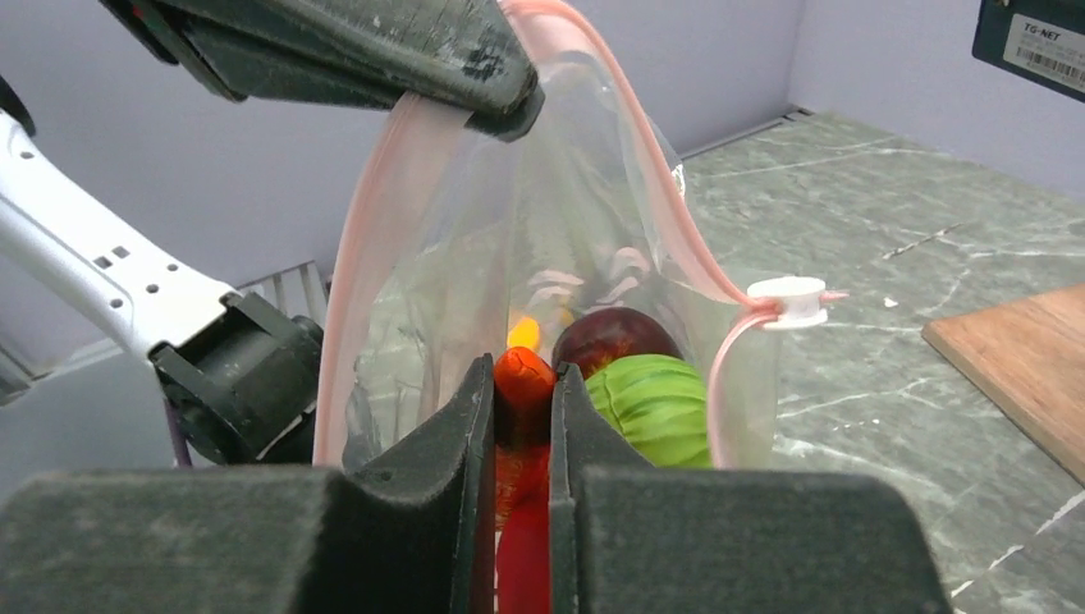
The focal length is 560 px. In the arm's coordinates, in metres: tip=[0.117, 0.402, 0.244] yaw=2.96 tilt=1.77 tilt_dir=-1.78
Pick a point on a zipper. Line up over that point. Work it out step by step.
Zipper: pixel (384, 192)
Where the gripper would land: (531, 374)
Gap right in the image: about -0.019 m
Gap up in the image: about -0.006 m (measured parallel to the ground, though from here the point appears above the landing spot)
Image right, in the arm's axes = (cos(yaw), sin(yaw)) = (cos(2.96), sin(2.96)) = (-0.984, 0.181)
Image up, in the arm's axes = (-sin(yaw), cos(yaw)) = (-0.181, -0.984)
Move = gap right * image right + gap up * image up = -0.019 * (-0.984, 0.181) + (-0.006) * (-0.181, -0.984) = (0.020, 0.002) m
Goal = tip + move = (0.117, 0.402) + (0.020, 0.002) = (0.137, 0.404) m
Length of the move = sqrt(0.020^2 + 0.002^2) = 0.02010 m
Lined up before moving (within 0.02 m)? 0.02010 >= 0.02, so no
